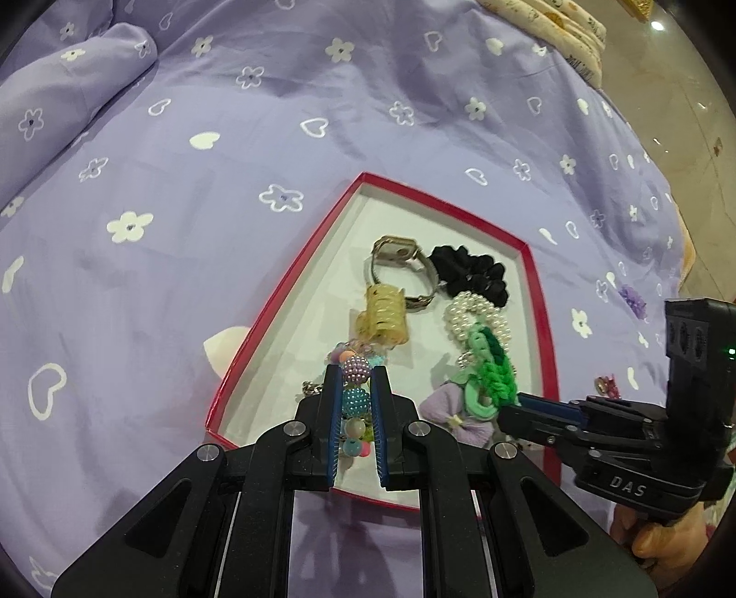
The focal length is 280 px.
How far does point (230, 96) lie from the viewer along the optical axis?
0.976 ft

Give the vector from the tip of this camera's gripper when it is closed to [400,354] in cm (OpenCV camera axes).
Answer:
(3.1, 0.1, 6.0)

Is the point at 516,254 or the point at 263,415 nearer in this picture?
the point at 263,415

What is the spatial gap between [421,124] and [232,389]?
429 millimetres

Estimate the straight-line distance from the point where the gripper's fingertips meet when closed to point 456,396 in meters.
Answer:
0.074

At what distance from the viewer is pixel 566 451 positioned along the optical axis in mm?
103

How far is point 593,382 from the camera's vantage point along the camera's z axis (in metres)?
0.219

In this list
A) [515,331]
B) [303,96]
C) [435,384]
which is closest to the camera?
[435,384]

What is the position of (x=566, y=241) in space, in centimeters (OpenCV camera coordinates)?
(35.5, -10.3, 37.3)

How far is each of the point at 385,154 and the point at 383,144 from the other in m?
0.020

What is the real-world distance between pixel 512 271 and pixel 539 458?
0.679 feet

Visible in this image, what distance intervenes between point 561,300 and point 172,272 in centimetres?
40.0

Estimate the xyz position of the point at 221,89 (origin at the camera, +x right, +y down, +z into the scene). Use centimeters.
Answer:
(-19.7, -31.4, 29.6)

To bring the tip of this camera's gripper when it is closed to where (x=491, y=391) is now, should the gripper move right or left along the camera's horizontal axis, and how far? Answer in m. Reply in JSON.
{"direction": "right", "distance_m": 0.082}

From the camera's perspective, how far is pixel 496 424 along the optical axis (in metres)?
0.156

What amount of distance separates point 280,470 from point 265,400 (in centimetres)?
9.4

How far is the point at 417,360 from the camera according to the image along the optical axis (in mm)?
191

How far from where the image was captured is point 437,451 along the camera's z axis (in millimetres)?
68

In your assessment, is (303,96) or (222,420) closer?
(222,420)

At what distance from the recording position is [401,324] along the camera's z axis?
6.73 inches

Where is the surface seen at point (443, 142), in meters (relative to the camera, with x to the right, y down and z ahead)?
(0.136, -0.248, 0.374)

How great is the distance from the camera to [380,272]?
0.768 feet

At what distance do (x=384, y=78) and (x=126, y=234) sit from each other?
39.6 cm

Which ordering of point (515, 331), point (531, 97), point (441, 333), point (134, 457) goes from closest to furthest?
point (134, 457) < point (441, 333) < point (515, 331) < point (531, 97)

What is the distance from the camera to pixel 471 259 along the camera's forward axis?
0.836ft

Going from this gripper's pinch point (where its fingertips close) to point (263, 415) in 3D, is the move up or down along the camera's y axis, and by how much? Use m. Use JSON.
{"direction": "down", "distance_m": 0.027}

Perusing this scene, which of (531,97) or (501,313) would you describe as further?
(531,97)
